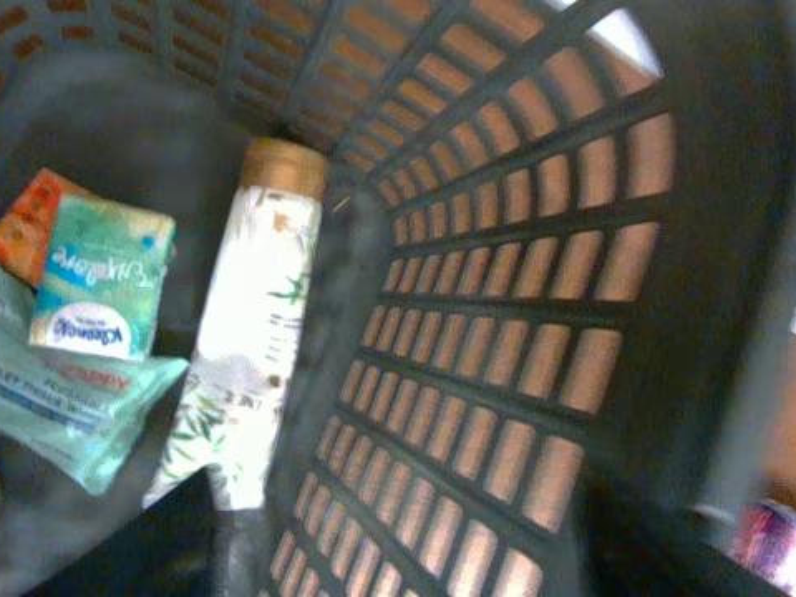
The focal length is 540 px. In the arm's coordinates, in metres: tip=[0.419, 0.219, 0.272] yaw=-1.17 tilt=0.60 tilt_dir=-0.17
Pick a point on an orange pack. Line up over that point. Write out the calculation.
Orange pack: pixel (17, 242)
Spot straight below the gripper: (270, 374)
Error right in the picture ≈ -0.123 m
Error up in the picture ≈ 0.066 m
Picture right, in the arm's axes = (cos(yaw), sin(yaw)) = (cos(-1.17), sin(-1.17)) = (0.390, -0.921)
Picture up, in the arm's axes = (-sin(yaw), cos(yaw)) = (0.921, 0.390)
Move = error right · picture right + error up · picture up = -0.123 · (0.390, -0.921) + 0.066 · (0.921, 0.390) = (0.013, 0.139) m
New position = tip + move = (0.419, 0.219) + (0.013, 0.139) = (0.432, 0.358) m
Distance to move = √(0.013² + 0.139²) = 0.140 m
Lined up before moving (within 0.02 m)? 0.140 ≥ 0.02, so no
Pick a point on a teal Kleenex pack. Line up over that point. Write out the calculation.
Teal Kleenex pack: pixel (110, 241)
Spot straight below the gripper: (270, 374)
Error right in the picture ≈ -0.077 m
Error up in the picture ≈ 0.066 m
Picture right, in the arm's axes = (cos(yaw), sin(yaw)) = (cos(-1.17), sin(-1.17)) = (0.390, -0.921)
Picture up, in the arm's axes = (-sin(yaw), cos(yaw)) = (0.921, 0.390)
Move = error right · picture right + error up · picture up = -0.077 · (0.390, -0.921) + 0.066 · (0.921, 0.390) = (0.031, 0.097) m
New position = tip + move = (0.419, 0.219) + (0.031, 0.097) = (0.450, 0.316) m
Distance to move = √(0.031² + 0.097²) = 0.102 m
Lined up before moving (within 0.02 m)? 0.102 ≥ 0.02, so no
